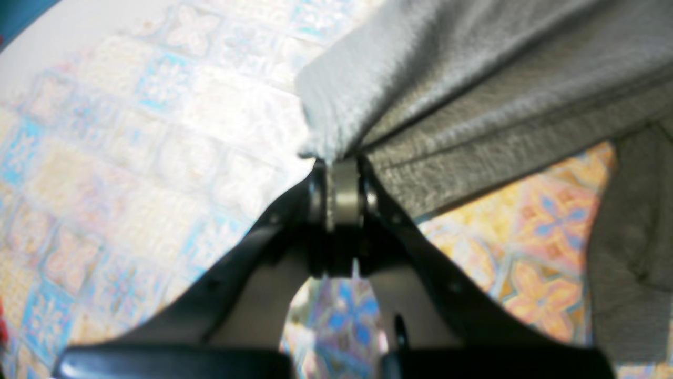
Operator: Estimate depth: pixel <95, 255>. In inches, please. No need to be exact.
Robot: Estimated at 15 inches.
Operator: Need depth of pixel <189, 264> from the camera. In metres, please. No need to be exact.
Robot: About 0.36 metres.
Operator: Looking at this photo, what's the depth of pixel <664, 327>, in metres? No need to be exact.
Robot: 0.27 metres.
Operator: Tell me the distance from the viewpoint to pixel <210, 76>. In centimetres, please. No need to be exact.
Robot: Somewhere near 42 centimetres.
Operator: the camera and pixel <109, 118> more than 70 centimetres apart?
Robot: No.
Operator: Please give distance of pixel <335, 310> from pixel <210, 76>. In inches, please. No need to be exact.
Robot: Somewhere around 14 inches.
